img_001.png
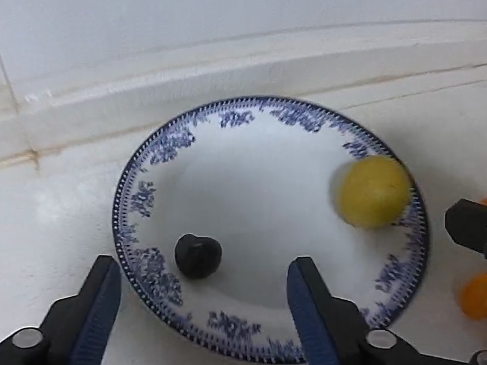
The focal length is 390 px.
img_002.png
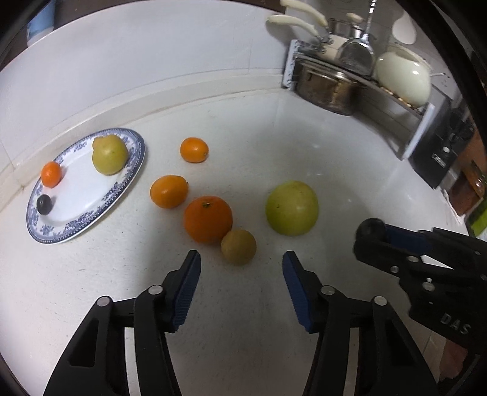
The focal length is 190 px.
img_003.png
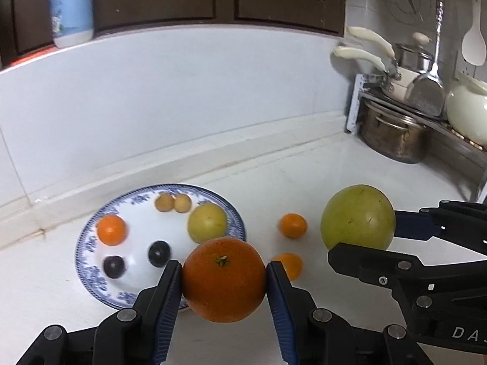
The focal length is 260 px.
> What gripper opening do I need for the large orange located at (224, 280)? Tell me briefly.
Approximately 37mm.
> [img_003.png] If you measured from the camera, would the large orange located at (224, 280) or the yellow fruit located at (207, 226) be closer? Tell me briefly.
I'd say the large orange.
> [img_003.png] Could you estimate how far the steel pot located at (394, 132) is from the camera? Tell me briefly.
Close to 471mm.
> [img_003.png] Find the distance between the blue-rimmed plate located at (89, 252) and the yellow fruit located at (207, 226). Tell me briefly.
Approximately 155mm.
